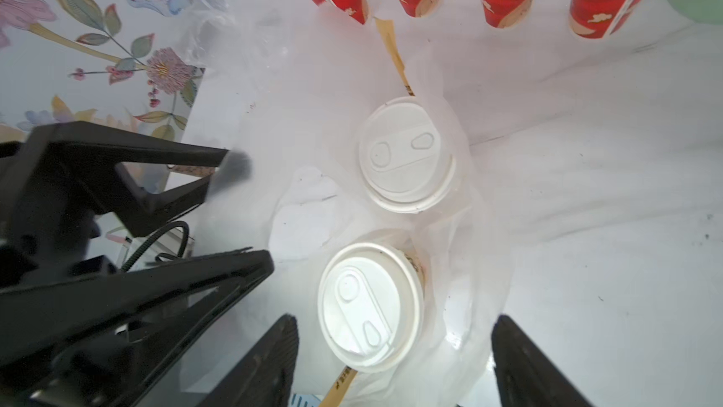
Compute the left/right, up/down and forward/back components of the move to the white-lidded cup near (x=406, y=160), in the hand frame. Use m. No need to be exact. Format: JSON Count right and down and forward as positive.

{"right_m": 0.01, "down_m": 0.00, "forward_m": 0.13}

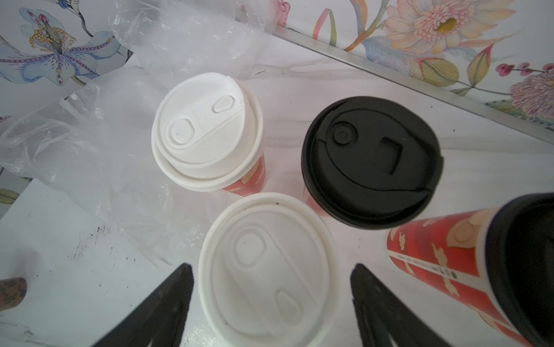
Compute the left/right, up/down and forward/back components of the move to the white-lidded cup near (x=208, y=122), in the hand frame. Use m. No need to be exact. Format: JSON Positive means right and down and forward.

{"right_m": -0.05, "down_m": -0.05, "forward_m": 0.07}

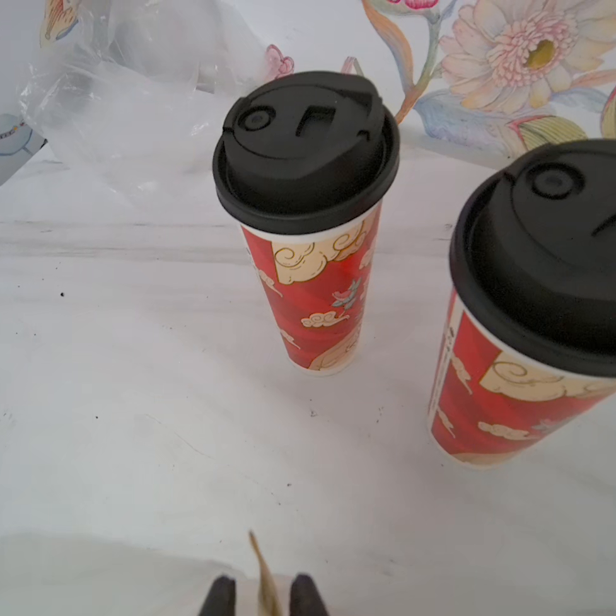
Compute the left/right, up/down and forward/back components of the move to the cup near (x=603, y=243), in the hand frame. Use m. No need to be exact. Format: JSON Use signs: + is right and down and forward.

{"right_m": 0.11, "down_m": -0.06, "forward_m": 0.08}

